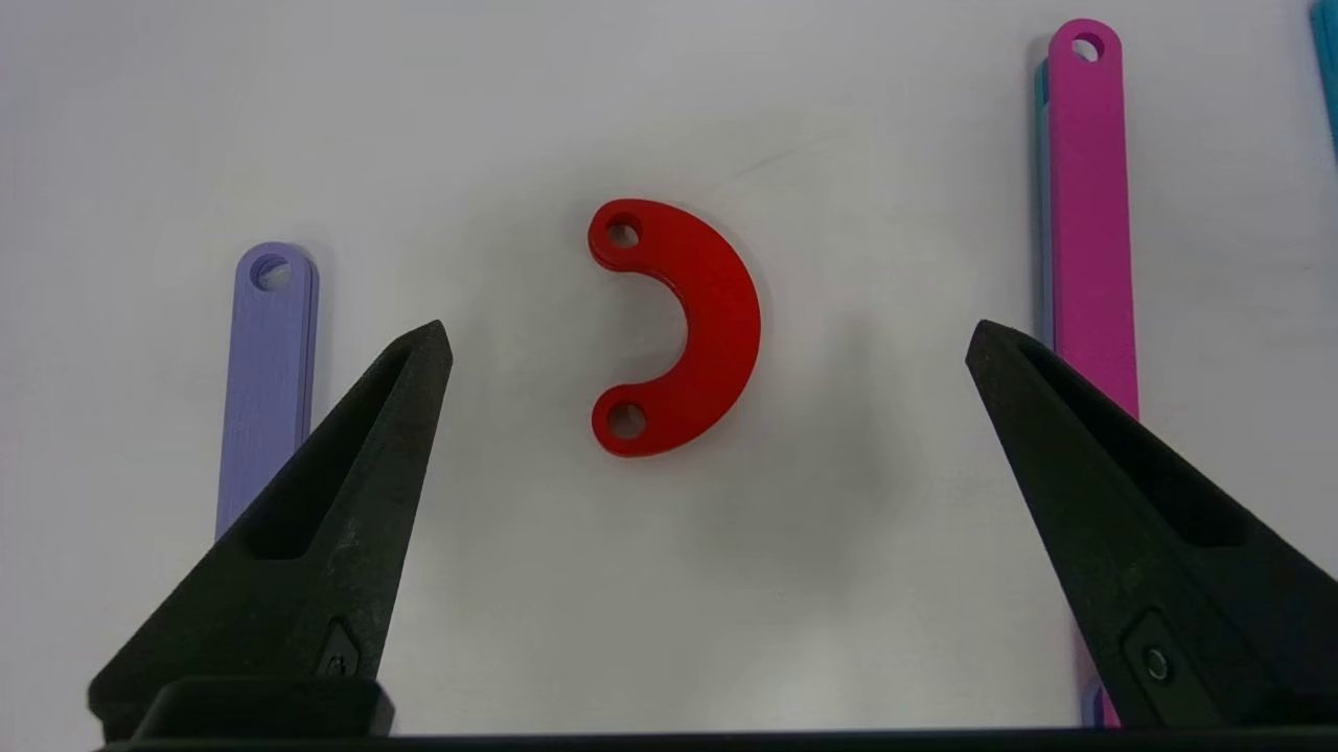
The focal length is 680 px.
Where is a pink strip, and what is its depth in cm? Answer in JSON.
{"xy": [1089, 173], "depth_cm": 19.2}
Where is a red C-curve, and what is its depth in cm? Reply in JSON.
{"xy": [675, 252], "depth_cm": 18.2}
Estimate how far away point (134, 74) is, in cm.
19.7
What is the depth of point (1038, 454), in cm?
9.9
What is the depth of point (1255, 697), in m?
0.06
